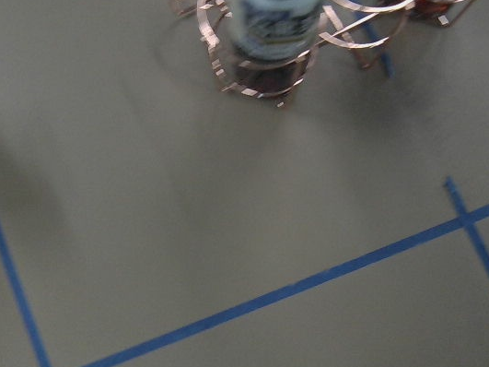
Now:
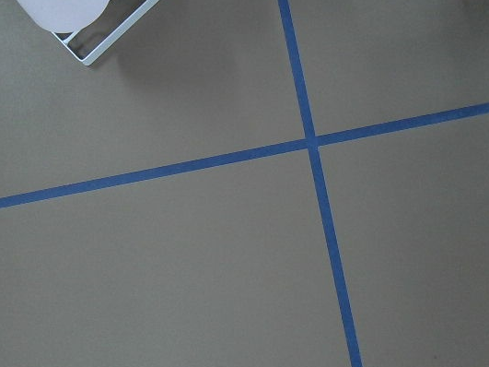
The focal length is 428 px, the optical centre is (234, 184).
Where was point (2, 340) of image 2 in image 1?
out of view
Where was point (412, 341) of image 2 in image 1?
out of view
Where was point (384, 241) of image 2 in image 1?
out of view
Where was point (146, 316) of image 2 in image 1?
out of view
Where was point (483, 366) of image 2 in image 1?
out of view
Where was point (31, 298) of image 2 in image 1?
out of view
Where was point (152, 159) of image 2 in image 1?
out of view
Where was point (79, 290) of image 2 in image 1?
out of view
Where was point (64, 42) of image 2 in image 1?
out of view
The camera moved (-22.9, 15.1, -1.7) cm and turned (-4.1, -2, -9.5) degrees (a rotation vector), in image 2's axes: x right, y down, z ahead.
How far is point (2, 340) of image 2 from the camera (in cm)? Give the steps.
Same point in image 1: out of view, so can't triangulate
Depth ≈ 42.3 cm
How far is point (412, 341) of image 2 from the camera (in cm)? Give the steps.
Same point in image 1: out of view, so can't triangulate
Depth ≈ 39.9 cm
